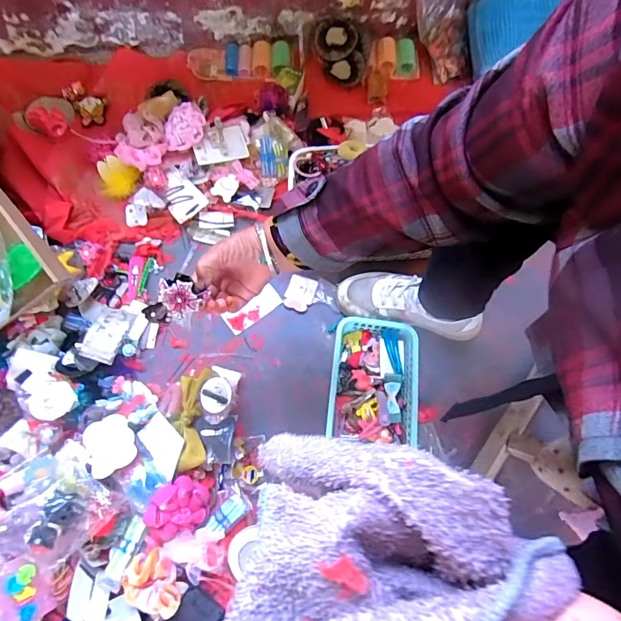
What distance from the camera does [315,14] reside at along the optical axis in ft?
2.949

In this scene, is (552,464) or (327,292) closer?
(552,464)

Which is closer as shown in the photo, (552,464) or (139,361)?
(552,464)

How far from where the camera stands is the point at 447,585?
151mm

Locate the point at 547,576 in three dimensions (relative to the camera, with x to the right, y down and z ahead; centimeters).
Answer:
(8.2, 9.2, 15.2)

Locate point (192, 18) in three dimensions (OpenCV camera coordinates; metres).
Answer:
(-0.256, -0.633, 0.873)

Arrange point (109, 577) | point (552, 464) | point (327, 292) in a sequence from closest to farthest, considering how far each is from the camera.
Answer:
point (552, 464), point (109, 577), point (327, 292)

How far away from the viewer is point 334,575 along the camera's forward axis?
139 millimetres

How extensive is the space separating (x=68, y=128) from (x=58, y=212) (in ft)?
0.733

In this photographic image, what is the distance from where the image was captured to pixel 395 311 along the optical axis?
679mm

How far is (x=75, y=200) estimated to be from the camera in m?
0.742

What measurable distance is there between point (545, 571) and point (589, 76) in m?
0.204

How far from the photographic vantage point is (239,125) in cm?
81.1

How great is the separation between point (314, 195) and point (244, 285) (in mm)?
149

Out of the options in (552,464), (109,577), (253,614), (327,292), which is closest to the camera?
(253,614)

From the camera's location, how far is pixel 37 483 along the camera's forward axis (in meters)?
0.530

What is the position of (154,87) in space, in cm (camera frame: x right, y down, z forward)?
(-33.8, -48.5, 87.7)

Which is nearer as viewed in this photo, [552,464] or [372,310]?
[552,464]

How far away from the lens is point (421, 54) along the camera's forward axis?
934 millimetres

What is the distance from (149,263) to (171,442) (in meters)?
0.317

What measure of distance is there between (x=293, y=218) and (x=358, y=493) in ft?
1.078

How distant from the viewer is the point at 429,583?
6.03 inches

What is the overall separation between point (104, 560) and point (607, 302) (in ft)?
2.090
